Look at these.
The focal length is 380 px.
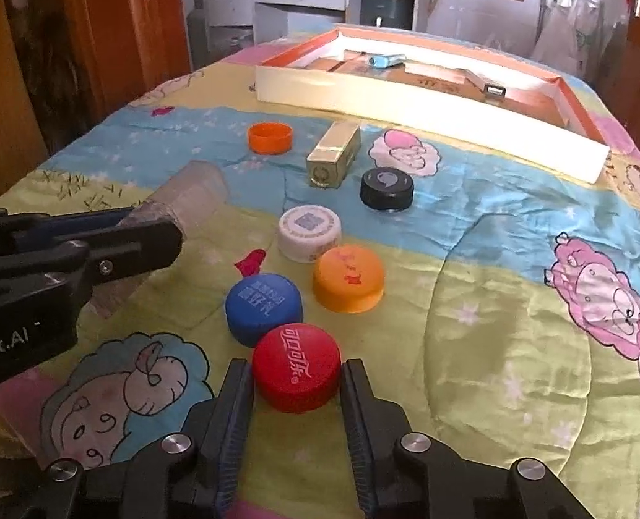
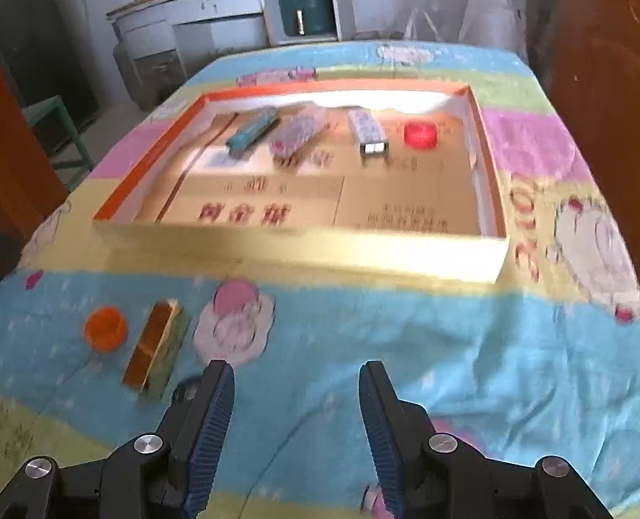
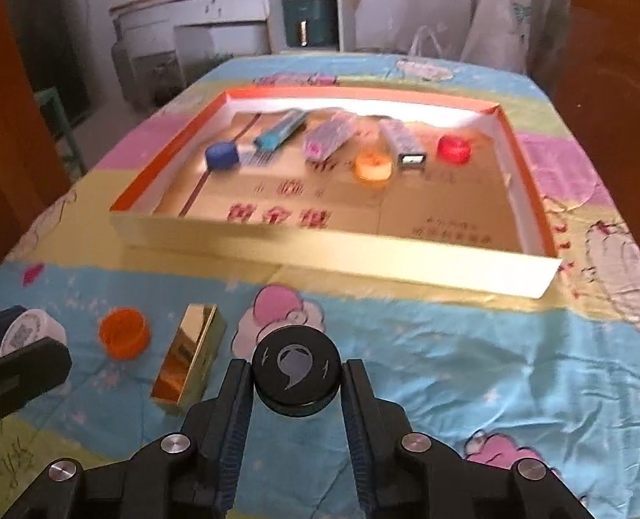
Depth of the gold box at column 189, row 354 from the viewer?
17.9 cm
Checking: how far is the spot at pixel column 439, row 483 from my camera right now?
6.4 cm
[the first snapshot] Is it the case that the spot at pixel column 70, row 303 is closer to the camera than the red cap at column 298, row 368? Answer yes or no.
yes
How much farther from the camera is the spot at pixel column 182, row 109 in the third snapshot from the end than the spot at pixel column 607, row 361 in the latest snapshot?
13.0 cm
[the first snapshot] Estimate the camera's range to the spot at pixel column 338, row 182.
21.7 cm
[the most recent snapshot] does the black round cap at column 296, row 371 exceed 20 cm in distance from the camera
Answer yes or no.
no
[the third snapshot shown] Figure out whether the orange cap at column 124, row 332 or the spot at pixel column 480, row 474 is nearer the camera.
the spot at pixel column 480, row 474
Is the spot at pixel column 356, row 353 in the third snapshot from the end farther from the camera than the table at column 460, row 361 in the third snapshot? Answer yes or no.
no
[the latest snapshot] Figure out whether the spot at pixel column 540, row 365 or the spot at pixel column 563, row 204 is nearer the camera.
the spot at pixel column 540, row 365
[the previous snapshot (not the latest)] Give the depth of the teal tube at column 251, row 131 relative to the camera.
35.2 cm
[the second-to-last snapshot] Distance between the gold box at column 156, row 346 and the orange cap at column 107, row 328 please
5.4 cm
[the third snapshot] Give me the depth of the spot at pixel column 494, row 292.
21.4 cm
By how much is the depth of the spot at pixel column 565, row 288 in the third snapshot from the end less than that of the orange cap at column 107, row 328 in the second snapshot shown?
6.0 cm
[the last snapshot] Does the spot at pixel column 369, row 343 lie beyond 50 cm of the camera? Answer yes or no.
no
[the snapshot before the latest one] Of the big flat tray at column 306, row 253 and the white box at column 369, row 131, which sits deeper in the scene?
the white box
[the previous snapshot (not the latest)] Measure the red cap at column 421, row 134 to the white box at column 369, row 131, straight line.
4.7 cm
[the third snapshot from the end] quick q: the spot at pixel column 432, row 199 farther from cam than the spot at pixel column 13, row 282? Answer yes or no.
yes
